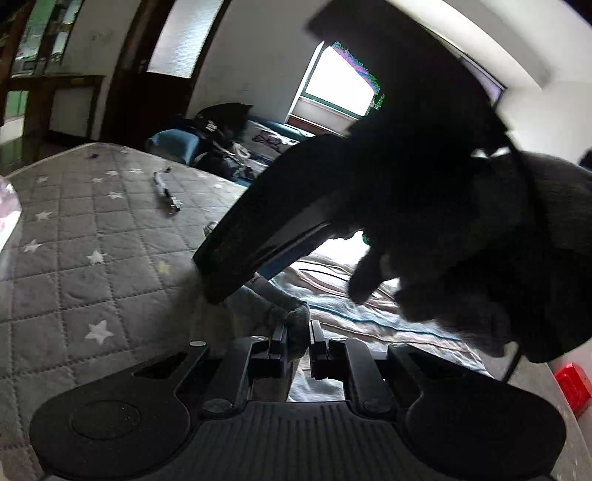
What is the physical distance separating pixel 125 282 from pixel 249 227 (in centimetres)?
21.4

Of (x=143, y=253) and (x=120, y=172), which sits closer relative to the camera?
(x=143, y=253)

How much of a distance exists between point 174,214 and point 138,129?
7.378ft

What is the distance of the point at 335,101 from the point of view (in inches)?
94.89

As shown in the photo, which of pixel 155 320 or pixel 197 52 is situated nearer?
pixel 155 320

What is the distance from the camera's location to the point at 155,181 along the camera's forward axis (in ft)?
1.458

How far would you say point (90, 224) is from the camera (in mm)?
281

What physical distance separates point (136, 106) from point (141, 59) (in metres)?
0.474

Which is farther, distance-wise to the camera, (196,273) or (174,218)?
(174,218)

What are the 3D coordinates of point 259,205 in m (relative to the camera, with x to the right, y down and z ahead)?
(-0.014, -0.020, 0.097)

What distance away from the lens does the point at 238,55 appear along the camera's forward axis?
1585 mm

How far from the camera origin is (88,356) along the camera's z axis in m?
0.161

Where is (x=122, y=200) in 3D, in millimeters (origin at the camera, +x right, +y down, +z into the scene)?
(-273, -91, 355)

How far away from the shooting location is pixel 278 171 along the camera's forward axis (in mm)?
92

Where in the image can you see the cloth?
(352, 307)

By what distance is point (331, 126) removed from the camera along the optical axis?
2.384 meters

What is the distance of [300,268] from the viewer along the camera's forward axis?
1.303 feet

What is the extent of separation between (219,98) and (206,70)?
0.265 metres
